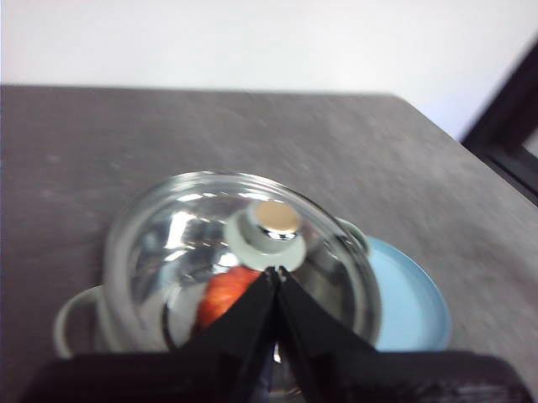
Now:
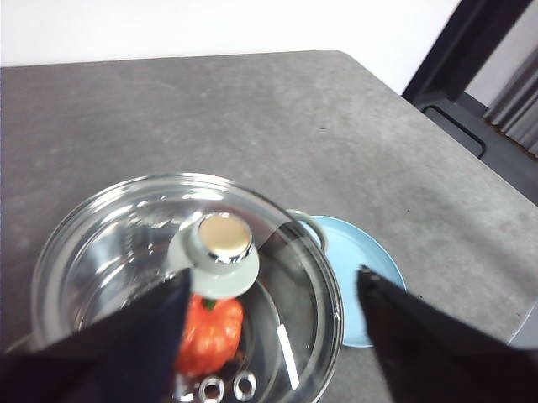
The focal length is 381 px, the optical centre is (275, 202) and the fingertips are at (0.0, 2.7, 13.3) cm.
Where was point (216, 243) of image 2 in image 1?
[269, 222]
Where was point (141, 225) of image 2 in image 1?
[202, 217]
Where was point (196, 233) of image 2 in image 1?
[252, 212]
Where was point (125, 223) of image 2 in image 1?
[190, 211]
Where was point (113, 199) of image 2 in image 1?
[183, 187]
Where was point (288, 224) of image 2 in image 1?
[332, 228]
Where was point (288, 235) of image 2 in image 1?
[331, 237]
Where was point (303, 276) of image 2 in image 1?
[342, 274]
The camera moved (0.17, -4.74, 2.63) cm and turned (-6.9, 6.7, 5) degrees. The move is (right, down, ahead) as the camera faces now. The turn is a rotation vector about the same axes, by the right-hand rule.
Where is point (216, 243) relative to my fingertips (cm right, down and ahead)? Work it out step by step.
In image 1: (269, 222)
Lens distortion: small
With the camera's turn undone = (269, 222) rotated by (6.9, -6.7, -5) degrees = (224, 178)
Disparity in y = 178 − 243 = -65 px
Pixels from centre = 178 − 202 = -24 px
Depth = (focal length × move down − pixels from centre × move ahead) / disparity = (381 × (-4.74) − (-24) × 2.63) / (-65) = (-1805.94 − (-63.12)) / (-65) = -1742.82 / (-65) = 26.8 cm
Right of the camera = (x − centre x) × depth / focal length = (216 − 275) × 26.8 / 381 = -4.2 cm
Down from the camera = (y − centre y) × depth / focal length = (243 − 202) × 26.8 / 381 = 2.9 cm
Offset = (right, down, depth) − fingertips = (-4.2, 2.9, 26.8) − (0.0, 2.7, 13.3) = (-4.2, 0.2, 13.5) cm
Would the fingertips close on that exact spot? no
